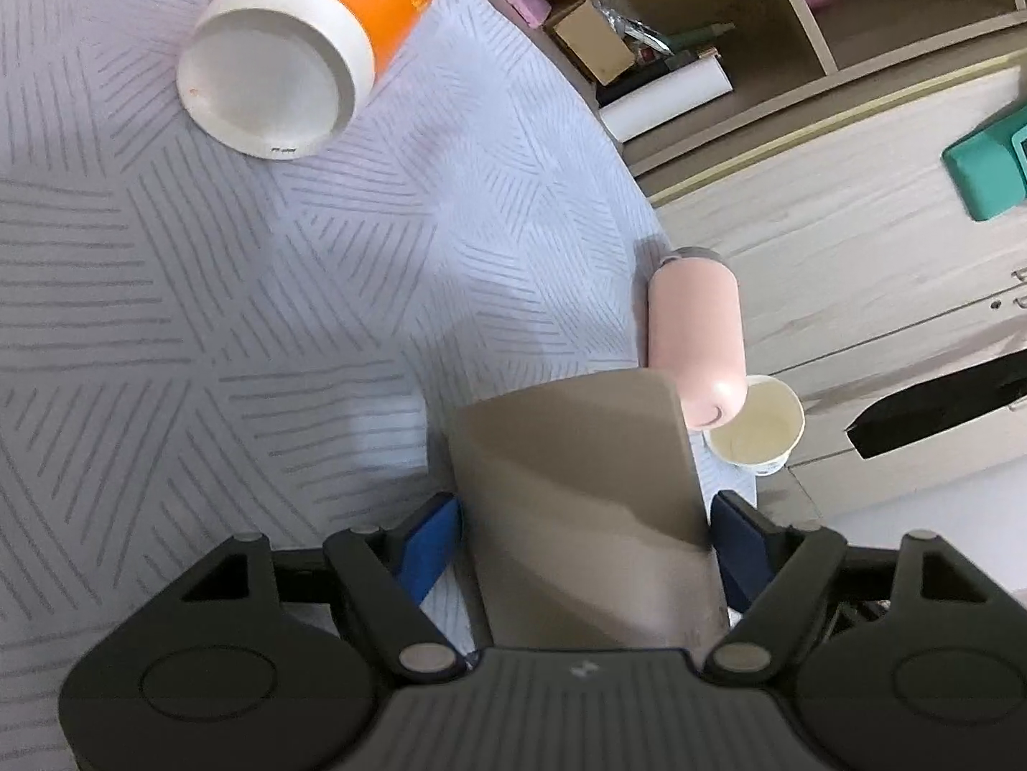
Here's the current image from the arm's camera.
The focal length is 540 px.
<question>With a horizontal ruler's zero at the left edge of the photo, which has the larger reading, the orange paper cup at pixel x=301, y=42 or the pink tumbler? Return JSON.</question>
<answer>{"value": "the pink tumbler"}</answer>
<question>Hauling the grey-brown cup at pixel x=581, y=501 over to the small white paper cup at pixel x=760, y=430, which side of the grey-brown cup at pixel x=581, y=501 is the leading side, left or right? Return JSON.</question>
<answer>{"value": "right"}</answer>
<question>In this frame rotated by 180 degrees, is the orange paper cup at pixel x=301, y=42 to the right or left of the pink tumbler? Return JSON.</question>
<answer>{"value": "right"}</answer>
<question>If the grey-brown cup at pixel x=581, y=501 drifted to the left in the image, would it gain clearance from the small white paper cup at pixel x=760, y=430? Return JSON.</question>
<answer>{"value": "yes"}</answer>
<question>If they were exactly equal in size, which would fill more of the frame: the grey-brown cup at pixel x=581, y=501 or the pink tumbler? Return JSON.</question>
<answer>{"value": "the grey-brown cup"}</answer>
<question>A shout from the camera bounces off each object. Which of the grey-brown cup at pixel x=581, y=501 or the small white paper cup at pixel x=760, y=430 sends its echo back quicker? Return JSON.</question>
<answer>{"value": "the grey-brown cup"}</answer>
